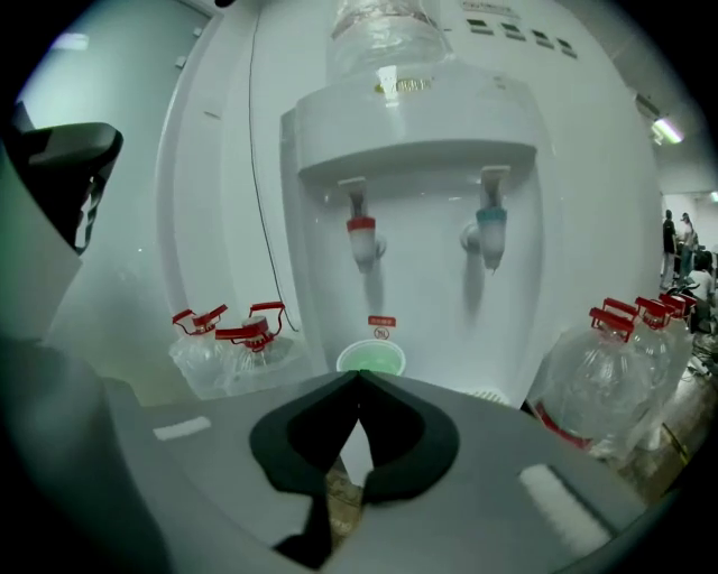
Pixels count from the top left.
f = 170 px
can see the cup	yep
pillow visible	nope
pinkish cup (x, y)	not in frame
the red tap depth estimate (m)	0.14
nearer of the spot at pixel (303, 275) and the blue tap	blue tap
